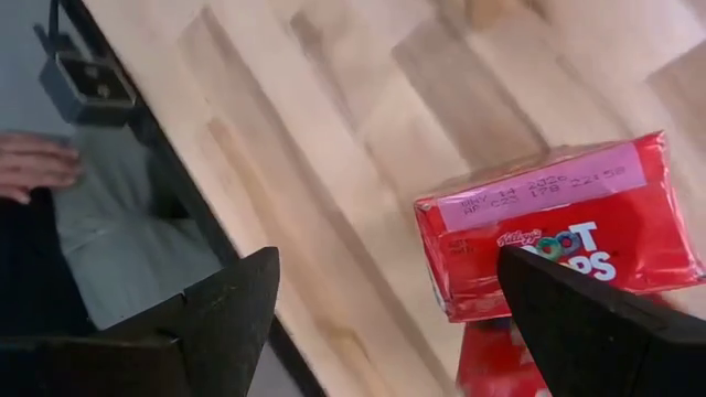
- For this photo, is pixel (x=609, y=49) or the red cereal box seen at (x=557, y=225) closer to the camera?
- The red cereal box seen at (x=557, y=225).
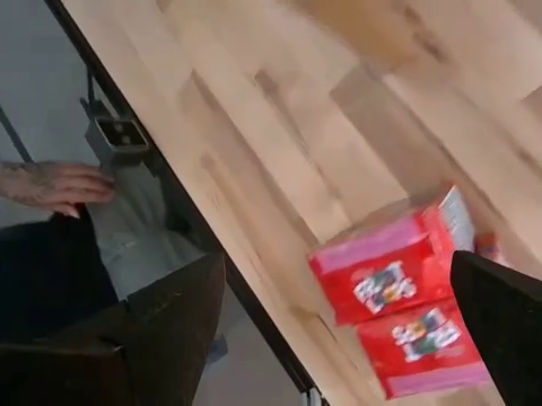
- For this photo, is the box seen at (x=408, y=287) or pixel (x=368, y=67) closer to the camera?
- The box seen at (x=408, y=287).
